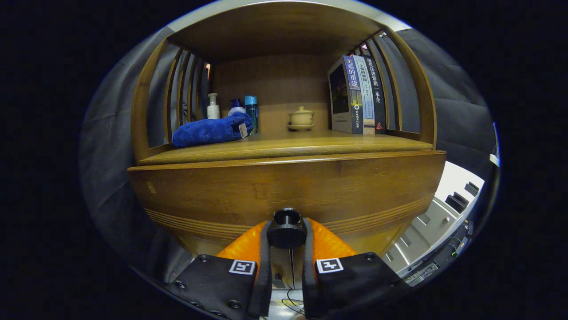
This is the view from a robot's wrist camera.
Question: Is the spot at (305,190) more than 6 cm from where the picture was taken? Return a boolean.
Answer: true

Question: How far does the rolled blue towel located at (211,130) lie from the point of view of this shot?
Answer: 29.1 cm

Question: How far away from the viewer does the pale lidded teacup located at (301,117) sit?
Answer: 46.2 cm

Question: Judging from the image, how far is the round black drawer knob located at (286,230) from the spot at (373,218)?
Answer: 14.1 cm

Question: Estimate the true distance between the rolled blue towel located at (211,130) and the spot at (301,80).
Answer: 44.9 cm

